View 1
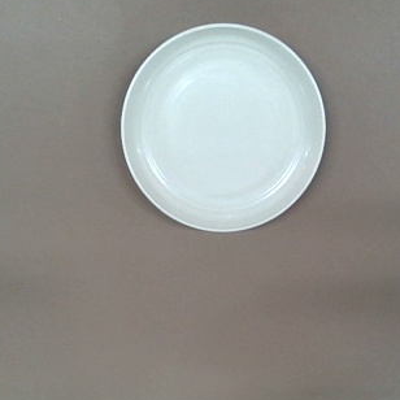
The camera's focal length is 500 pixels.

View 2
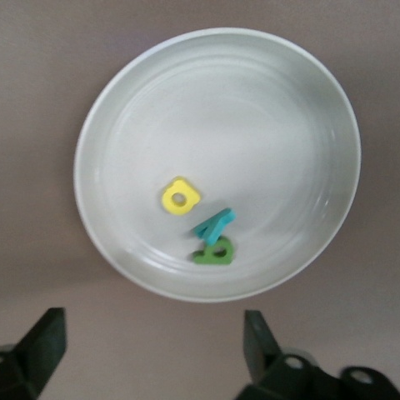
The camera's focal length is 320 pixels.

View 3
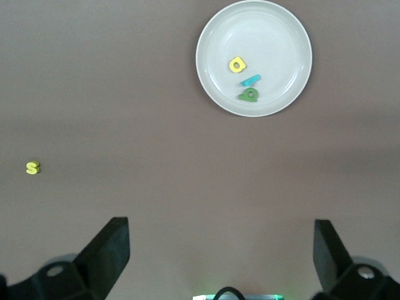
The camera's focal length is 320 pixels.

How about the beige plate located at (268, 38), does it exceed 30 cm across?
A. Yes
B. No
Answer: B
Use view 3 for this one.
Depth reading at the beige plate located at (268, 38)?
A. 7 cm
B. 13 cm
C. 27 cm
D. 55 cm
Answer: D
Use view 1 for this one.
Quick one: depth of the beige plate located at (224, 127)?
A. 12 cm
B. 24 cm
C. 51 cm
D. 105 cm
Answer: C
